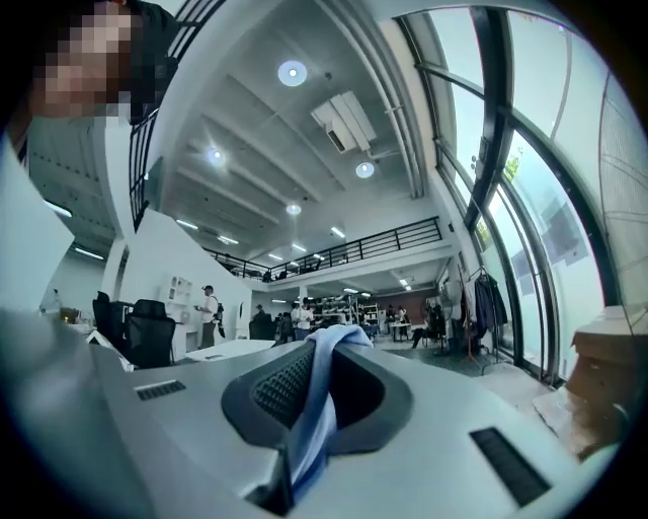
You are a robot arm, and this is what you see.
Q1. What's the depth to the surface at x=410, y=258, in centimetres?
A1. 392.1 centimetres

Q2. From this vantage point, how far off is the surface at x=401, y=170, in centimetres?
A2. 437.0 centimetres

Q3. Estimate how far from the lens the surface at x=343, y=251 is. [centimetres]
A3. 544.1 centimetres

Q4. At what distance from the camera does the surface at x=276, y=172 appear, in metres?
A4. 4.638 metres

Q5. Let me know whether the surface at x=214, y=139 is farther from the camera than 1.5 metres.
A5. Yes

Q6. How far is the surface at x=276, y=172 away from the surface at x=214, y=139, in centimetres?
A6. 225.4 centimetres

